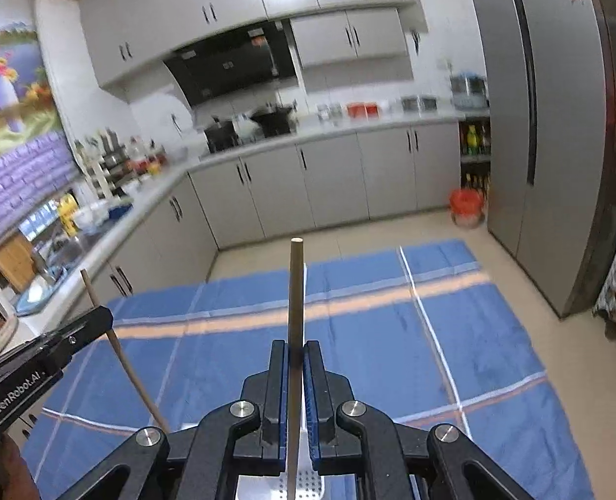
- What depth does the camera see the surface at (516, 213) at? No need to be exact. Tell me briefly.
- About 1.4 m.
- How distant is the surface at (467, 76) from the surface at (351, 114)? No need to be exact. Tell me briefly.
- 1.0 m
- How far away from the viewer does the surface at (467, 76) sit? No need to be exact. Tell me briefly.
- Its depth is about 1.7 m.
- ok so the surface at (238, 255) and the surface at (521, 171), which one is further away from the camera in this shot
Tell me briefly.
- My answer is the surface at (238, 255).
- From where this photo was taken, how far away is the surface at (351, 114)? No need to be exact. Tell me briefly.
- Depth: 2.2 m.
